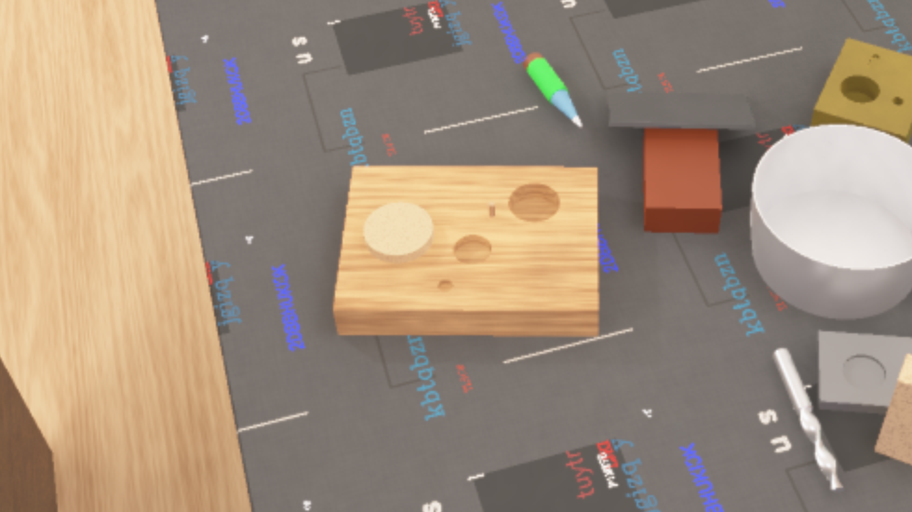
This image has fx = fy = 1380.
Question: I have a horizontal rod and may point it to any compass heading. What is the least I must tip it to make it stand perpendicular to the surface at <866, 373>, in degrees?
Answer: 90

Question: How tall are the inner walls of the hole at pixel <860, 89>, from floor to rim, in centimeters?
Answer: 1.8

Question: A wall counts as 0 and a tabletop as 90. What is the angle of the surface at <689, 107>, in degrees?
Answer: 62

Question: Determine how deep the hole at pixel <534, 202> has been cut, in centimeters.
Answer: 1.7

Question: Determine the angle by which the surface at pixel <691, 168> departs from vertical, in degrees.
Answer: 90

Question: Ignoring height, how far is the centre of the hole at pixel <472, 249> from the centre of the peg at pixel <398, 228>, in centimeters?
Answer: 5.5

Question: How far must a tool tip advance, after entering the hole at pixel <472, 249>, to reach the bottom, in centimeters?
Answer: 0.9

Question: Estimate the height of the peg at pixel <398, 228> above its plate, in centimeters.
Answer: 0.9

